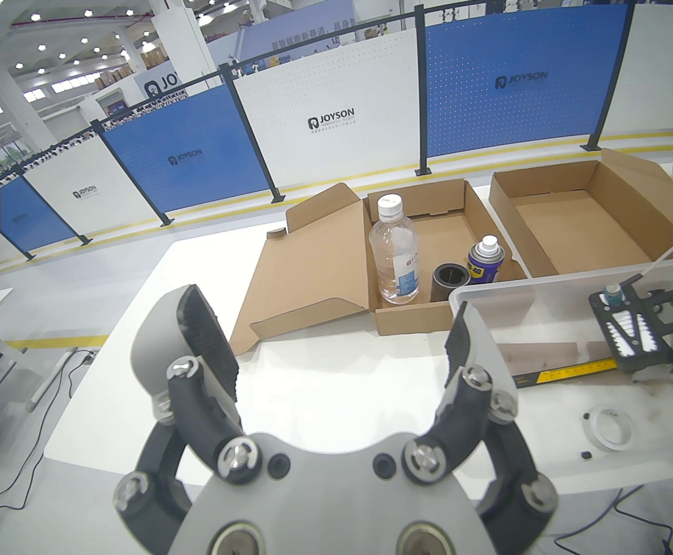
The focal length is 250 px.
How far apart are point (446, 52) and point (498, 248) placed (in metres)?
2.26

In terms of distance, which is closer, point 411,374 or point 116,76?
point 411,374

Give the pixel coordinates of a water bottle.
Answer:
(394, 256)

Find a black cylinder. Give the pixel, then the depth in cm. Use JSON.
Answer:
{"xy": [446, 281], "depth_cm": 37.1}

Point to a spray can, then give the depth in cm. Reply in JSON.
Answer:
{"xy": [486, 260], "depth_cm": 33.1}

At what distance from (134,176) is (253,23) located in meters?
1.94

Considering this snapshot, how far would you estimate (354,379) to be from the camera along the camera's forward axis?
36.4 cm

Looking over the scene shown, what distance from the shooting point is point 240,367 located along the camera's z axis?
0.42m

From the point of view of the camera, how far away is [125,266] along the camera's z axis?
101.41 inches

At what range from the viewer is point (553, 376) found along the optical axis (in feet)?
0.97

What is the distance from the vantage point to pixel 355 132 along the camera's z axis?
2208 millimetres

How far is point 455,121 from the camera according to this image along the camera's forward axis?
2069mm

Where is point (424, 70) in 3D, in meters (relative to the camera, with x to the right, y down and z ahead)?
(0.704, -1.656, 1.824)

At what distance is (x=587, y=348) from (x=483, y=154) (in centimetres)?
256.2

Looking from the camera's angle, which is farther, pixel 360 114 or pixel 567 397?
pixel 360 114

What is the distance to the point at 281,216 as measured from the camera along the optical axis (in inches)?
95.57

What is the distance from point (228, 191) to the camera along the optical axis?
2734mm

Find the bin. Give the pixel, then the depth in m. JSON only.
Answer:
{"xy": [527, 285], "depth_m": 0.290}

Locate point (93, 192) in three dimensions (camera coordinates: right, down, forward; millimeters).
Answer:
(-2894, -1162, 2872)

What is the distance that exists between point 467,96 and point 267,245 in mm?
2285
